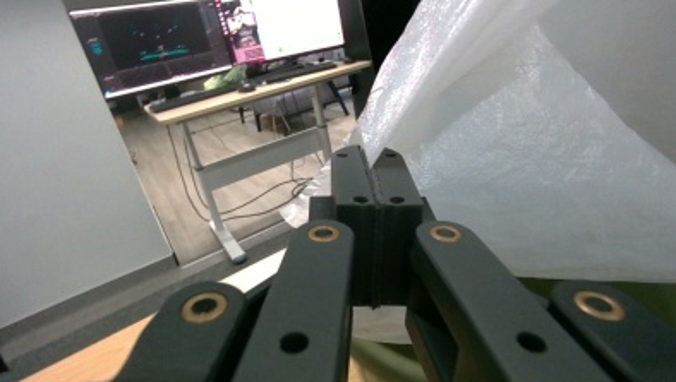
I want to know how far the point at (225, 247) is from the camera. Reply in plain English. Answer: From the viewpoint of this photo, the point at (225, 247) is 183 cm away.
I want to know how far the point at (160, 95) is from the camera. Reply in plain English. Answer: From the viewpoint of this photo, the point at (160, 95) is 177 cm away.
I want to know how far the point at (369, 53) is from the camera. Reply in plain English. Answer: From the viewpoint of this photo, the point at (369, 53) is 180 cm away.
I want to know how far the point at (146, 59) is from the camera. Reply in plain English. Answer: From the viewpoint of this photo, the point at (146, 59) is 159 cm away.
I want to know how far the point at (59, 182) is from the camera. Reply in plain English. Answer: From the viewpoint of this photo, the point at (59, 182) is 145 cm away.
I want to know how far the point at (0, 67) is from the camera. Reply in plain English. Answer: From the viewpoint of this photo, the point at (0, 67) is 128 cm away.
